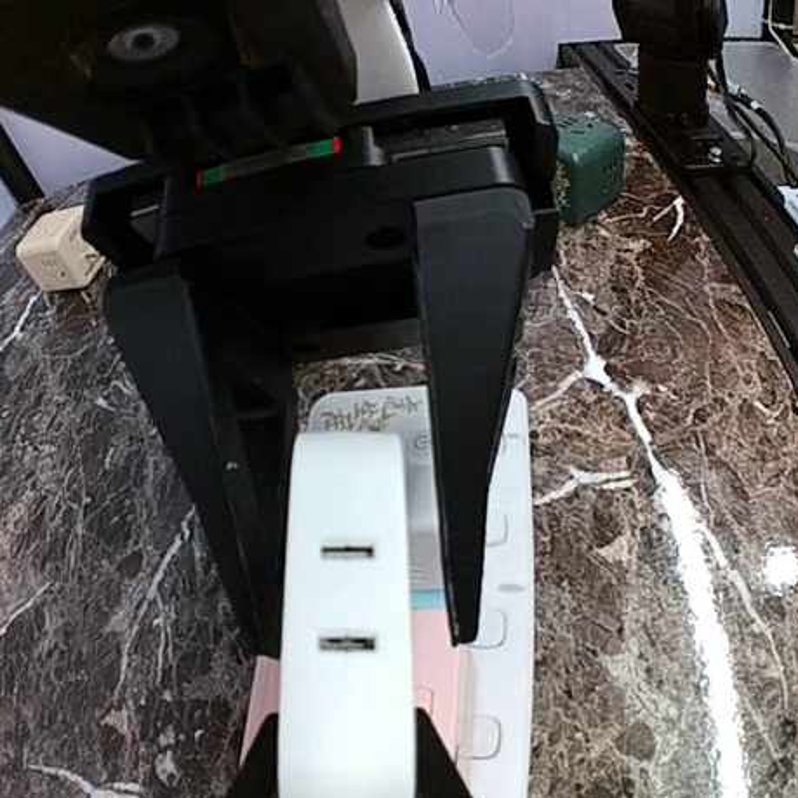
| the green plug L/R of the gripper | right |
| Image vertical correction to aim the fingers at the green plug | up |
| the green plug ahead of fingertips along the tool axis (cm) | 31.1 |
